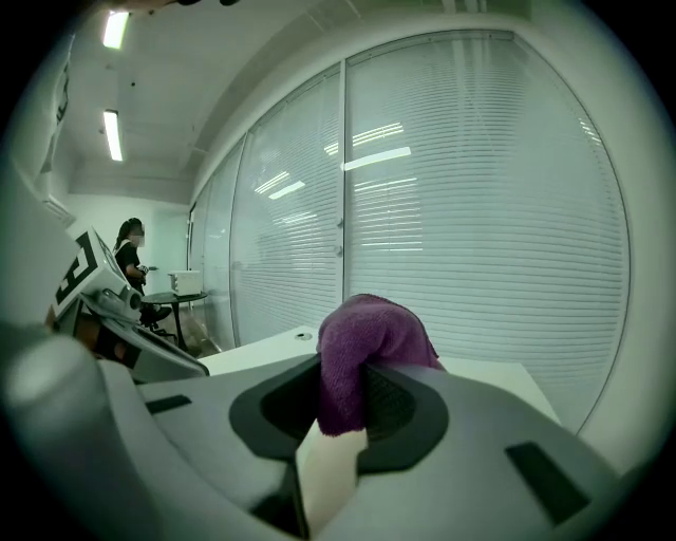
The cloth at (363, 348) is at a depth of 3.5 inches.
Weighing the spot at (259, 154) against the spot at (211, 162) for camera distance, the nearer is the spot at (259, 154).
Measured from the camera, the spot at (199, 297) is 54.5 inches away.
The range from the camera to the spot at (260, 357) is 15.8 inches.
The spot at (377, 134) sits 19.9 inches from the camera.
